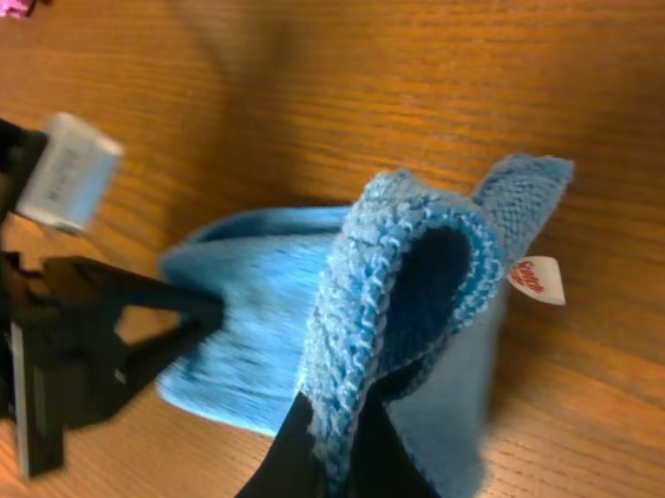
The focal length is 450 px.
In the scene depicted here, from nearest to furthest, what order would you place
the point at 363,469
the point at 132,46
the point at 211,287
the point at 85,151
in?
the point at 363,469
the point at 85,151
the point at 211,287
the point at 132,46

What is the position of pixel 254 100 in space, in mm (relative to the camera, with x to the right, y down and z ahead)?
(-45, -85, 255)

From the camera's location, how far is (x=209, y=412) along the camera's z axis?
0.24 metres

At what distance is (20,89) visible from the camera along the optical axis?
362 millimetres

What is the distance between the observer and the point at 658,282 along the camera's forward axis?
167 millimetres

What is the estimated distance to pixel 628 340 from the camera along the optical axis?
170mm

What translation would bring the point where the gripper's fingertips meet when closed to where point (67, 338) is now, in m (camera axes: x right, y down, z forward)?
(-0.094, -0.002, 0.065)

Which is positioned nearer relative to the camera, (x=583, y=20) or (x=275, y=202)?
(x=583, y=20)

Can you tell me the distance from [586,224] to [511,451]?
3.85 inches

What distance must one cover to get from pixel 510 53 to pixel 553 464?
17.2cm

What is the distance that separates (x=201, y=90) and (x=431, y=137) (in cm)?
14.9

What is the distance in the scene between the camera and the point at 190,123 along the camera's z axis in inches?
10.84

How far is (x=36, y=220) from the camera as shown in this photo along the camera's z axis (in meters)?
0.16

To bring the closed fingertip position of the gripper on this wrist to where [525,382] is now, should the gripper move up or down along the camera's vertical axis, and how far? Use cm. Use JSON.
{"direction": "down", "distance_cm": 2.1}

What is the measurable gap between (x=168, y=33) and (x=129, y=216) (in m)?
0.12

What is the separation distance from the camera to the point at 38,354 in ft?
0.49

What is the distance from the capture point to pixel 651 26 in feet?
0.57

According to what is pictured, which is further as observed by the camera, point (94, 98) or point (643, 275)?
point (94, 98)

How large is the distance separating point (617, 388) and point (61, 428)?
0.675 ft

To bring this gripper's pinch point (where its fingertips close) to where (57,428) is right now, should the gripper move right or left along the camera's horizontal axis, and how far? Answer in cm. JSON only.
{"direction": "left", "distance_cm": 9.6}

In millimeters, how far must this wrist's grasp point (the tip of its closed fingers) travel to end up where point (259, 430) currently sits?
149

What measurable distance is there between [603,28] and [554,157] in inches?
2.16

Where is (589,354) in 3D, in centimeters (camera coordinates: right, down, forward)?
(10.0, 4.1, 17.5)

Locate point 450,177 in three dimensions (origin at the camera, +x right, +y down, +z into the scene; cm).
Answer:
(5.3, -3.2, 20.3)

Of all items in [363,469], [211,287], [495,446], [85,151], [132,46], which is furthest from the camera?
[132,46]

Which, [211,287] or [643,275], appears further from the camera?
[211,287]

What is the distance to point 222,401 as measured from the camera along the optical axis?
0.23 metres
